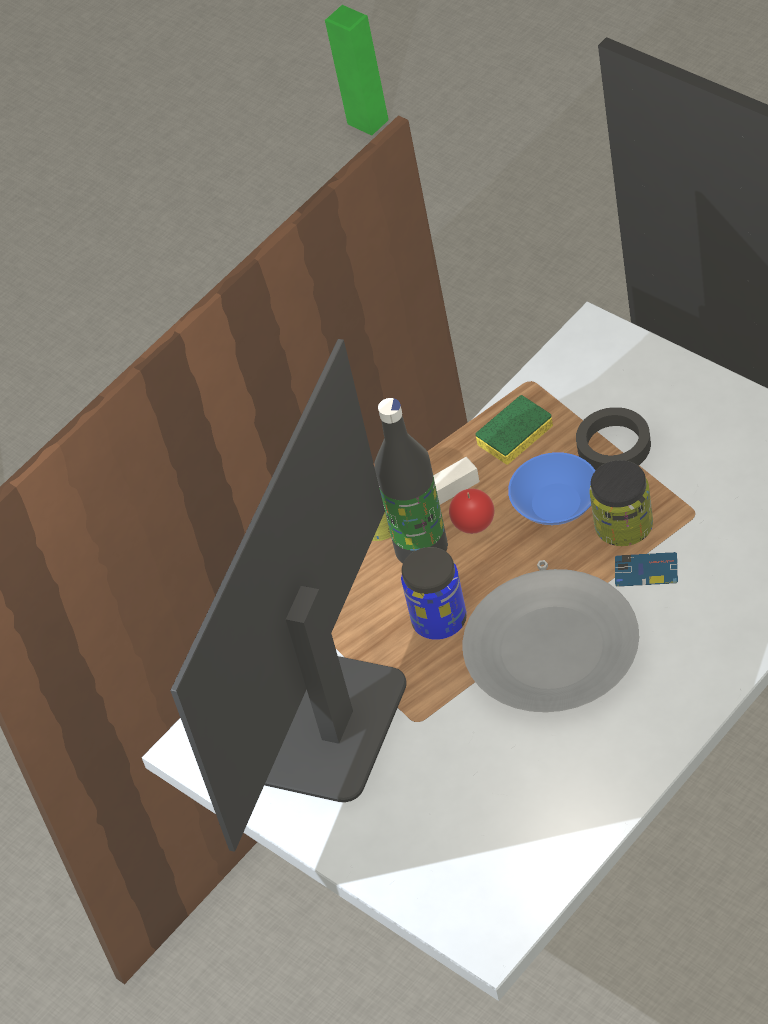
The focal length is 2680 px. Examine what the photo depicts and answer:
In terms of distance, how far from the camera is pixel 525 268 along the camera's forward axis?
17.800 feet

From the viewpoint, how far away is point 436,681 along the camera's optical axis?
143.04 inches

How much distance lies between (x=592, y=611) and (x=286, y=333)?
0.71 meters

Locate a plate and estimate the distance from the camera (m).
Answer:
(550,640), 3.642 m

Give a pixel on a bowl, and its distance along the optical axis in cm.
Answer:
(552, 488), 381.2 cm

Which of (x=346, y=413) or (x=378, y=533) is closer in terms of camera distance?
(x=346, y=413)

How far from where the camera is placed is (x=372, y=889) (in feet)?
11.29

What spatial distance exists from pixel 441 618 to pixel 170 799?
2.964 feet

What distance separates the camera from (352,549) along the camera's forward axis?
11.736ft

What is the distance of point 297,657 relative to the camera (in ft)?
11.30

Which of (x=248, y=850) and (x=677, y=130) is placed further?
(x=248, y=850)

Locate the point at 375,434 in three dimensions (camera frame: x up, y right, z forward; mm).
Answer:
(126, -14, 4366)

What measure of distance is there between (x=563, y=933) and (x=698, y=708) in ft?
3.30

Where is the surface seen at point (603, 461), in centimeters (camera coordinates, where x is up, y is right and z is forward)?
(7.2, 31.2, 380.3)

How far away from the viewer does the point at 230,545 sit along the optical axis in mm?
4176

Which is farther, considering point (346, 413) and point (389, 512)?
point (389, 512)

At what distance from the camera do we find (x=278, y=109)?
5.85 meters

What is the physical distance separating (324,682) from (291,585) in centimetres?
16.7

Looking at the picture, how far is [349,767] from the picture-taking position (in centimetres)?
355.3
